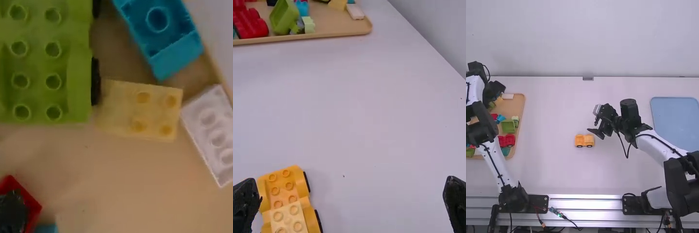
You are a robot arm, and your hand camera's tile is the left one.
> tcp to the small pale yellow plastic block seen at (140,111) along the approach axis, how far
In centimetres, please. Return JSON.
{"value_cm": 5.3}
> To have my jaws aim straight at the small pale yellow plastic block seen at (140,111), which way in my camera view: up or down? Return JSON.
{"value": "up"}
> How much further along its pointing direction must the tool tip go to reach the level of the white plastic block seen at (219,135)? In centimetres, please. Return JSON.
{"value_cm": 6.5}
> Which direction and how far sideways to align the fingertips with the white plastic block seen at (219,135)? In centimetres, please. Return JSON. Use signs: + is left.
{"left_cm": -5.3}
